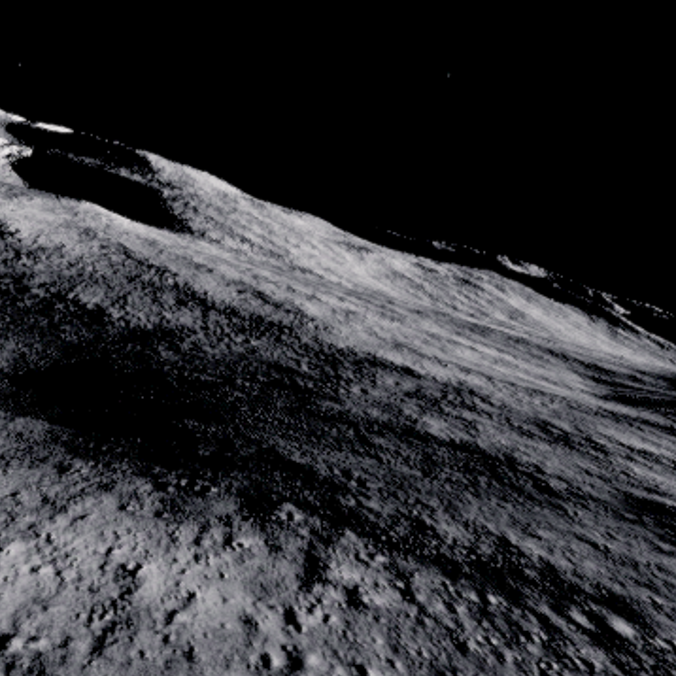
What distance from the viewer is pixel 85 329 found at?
200 ft

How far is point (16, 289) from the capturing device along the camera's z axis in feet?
229

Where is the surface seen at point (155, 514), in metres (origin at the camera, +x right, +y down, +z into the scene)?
(-6.89, 6.86, 22.56)

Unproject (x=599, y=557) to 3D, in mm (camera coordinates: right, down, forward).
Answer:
(11185, 9478, 24412)

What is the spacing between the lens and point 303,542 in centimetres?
2147

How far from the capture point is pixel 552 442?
153 feet

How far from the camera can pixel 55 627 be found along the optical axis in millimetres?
13706

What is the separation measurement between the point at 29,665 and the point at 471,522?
1919 centimetres

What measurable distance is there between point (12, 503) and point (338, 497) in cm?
1318

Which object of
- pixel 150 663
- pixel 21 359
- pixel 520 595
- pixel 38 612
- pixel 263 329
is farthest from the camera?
pixel 263 329

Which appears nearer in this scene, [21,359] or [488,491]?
[488,491]

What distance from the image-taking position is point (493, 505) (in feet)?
96.7

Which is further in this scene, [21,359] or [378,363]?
[378,363]

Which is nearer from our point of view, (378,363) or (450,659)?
(450,659)

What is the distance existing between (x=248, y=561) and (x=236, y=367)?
37.3 meters

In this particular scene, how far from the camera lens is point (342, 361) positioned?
6759 cm

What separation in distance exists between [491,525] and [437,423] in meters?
19.8

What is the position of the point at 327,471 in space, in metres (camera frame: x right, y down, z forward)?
(-0.49, 7.20, 31.19)

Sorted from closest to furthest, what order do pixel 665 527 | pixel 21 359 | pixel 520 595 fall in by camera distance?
pixel 520 595 → pixel 665 527 → pixel 21 359

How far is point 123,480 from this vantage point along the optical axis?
26.3 metres

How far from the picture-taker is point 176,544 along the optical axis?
1982 cm

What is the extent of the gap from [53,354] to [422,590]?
42.7m

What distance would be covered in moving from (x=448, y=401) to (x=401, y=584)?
38.2 meters
